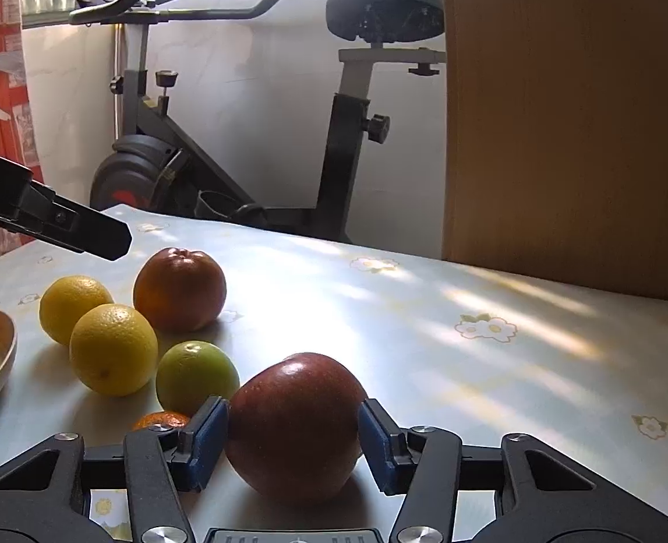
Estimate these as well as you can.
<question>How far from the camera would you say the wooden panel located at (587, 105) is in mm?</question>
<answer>about 330 mm</answer>
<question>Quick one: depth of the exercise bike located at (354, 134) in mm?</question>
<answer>about 780 mm</answer>
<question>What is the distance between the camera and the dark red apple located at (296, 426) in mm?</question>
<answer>about 130 mm</answer>
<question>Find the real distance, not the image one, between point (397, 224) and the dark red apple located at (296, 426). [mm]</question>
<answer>about 1031 mm</answer>
